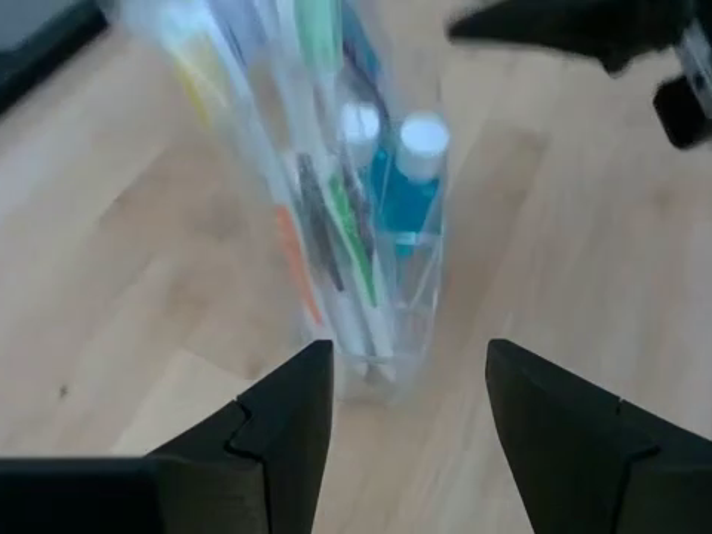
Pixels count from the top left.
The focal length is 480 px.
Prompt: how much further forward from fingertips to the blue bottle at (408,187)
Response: 0.132 metres or so.

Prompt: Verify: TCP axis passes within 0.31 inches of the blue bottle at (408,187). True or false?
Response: False.

